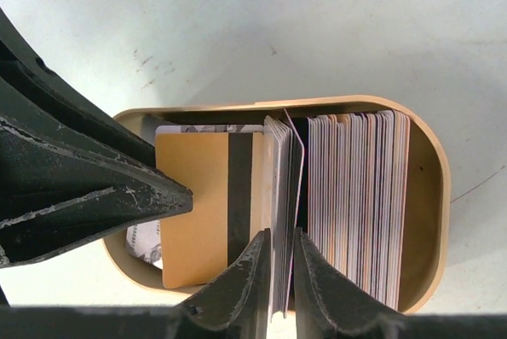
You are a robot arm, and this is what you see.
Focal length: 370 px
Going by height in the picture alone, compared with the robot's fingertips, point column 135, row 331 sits lower.
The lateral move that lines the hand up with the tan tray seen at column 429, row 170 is 60 millimeters right.
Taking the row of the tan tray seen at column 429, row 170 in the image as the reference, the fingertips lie below it.
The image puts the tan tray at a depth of 150 millimeters.
